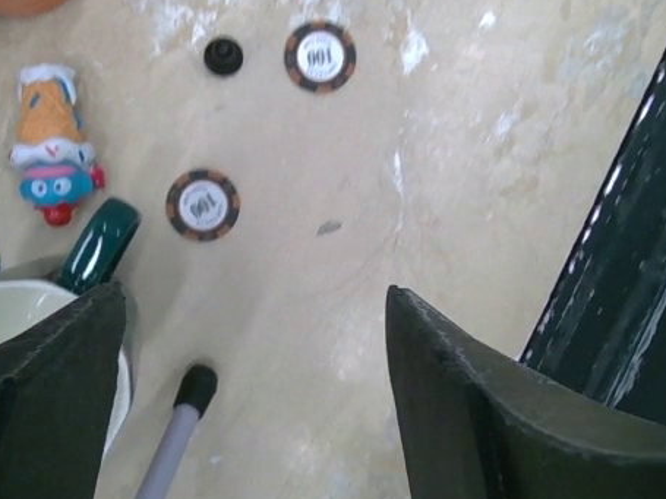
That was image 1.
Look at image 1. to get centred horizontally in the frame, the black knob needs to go right.
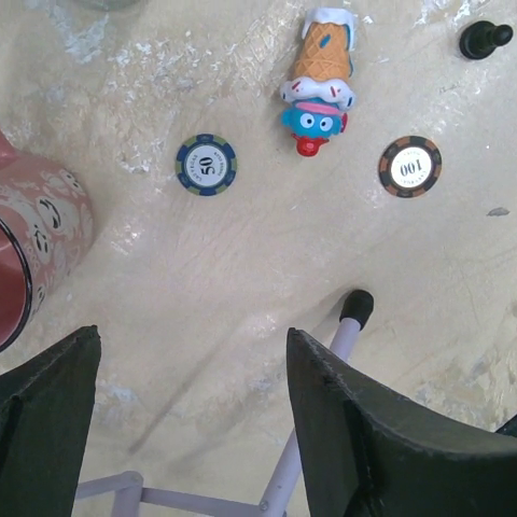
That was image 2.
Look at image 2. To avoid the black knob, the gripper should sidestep left.
